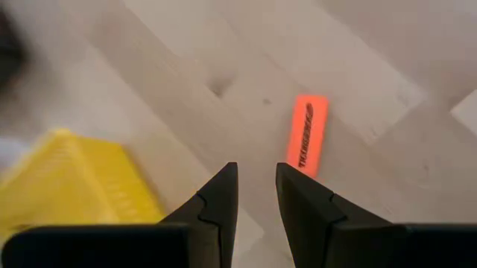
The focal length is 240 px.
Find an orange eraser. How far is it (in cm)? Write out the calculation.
Location: (310, 110)
Edges: (291, 132), (322, 137)
Apparent size = sqrt((322 - 291)^2 + (137 - 132)^2) = 31 px
Real size ≈ 2.1 cm
Distance = focal length * real size / apparent size = 240 * 2.1 / 31 = 16.3 cm
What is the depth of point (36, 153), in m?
0.16
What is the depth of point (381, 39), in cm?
15.4
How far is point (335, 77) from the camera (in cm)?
16.2
